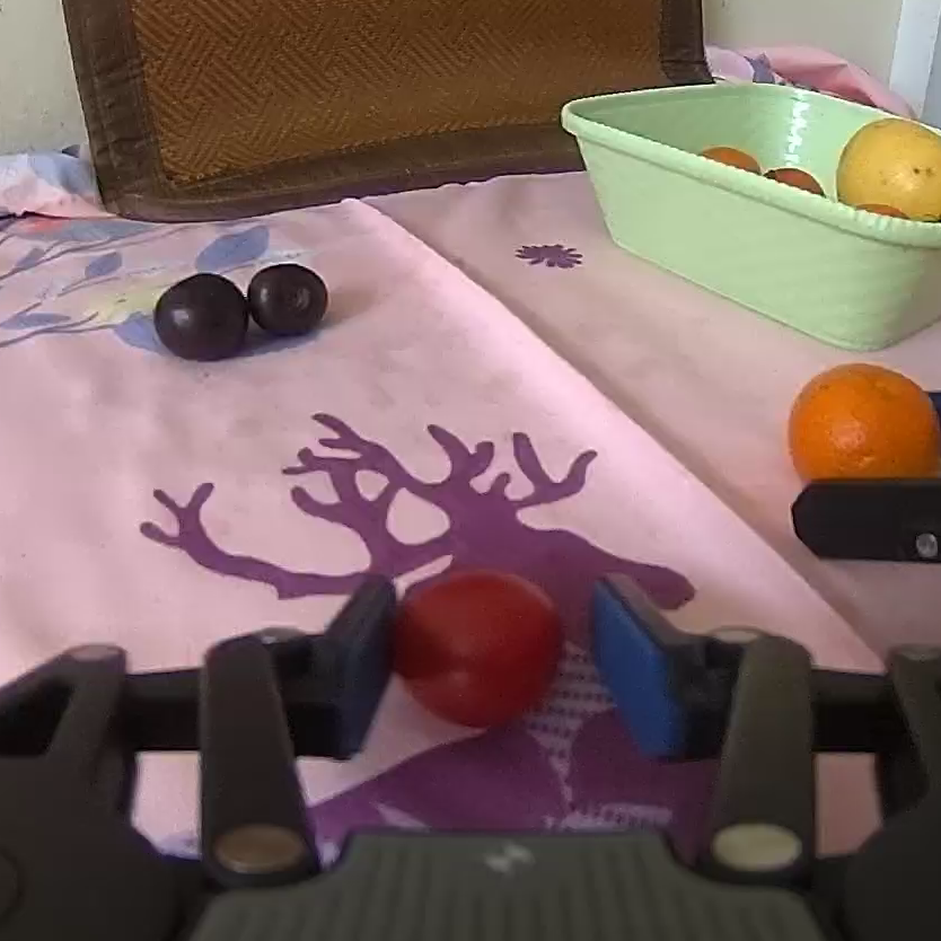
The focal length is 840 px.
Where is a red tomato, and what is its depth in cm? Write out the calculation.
Position in the image: (478, 648)
Opposite edges: (464, 727), (490, 571)
Span in pixels = √((490 - 464)² + (727 - 571)²) = 158 px
True span ≈ 2.8 cm
Depth = focal length · true span / span in pixels = 840 · 2.8 / 158 = 14.9 cm
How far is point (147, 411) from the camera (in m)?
0.23
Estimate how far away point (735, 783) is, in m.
0.07
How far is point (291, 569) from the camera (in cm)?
17.9
